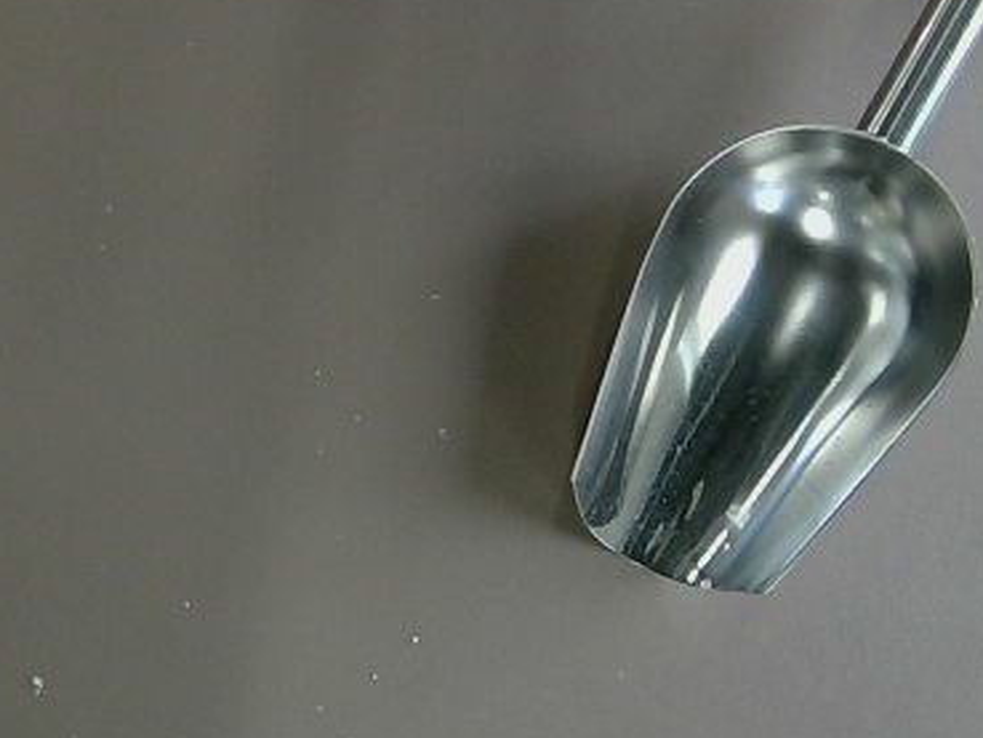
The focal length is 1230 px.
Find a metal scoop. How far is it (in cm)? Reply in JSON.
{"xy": [795, 318], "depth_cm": 38.1}
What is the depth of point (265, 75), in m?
0.397
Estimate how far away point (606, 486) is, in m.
0.374
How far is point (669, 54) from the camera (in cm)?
41.0
